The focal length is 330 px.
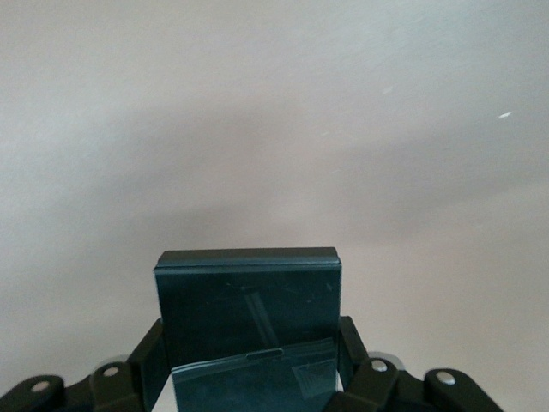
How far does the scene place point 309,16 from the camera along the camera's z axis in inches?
9.28

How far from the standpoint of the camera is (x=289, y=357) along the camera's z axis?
13.5 cm

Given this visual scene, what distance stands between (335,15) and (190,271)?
0.210 metres

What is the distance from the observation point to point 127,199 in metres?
0.282

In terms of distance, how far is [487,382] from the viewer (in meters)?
0.362

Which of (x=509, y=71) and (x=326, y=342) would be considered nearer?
(x=326, y=342)

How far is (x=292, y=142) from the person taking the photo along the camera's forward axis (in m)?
0.267

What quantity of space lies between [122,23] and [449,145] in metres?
0.266

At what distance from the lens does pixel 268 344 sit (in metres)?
0.133

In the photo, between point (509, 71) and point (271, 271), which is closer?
point (271, 271)

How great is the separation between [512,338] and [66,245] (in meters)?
0.449

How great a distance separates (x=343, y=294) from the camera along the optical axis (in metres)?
0.319

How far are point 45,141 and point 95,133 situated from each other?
42mm

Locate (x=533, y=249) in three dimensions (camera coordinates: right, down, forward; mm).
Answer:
(238, 39, 305)

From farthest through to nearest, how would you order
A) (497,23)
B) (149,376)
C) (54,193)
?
1. (54,193)
2. (497,23)
3. (149,376)

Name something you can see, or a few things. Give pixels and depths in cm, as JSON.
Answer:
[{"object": "black phone", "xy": [248, 309], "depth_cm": 12.8}]

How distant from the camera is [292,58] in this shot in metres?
0.245

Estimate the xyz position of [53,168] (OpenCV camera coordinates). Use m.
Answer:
(-0.184, -0.032, 0.272)
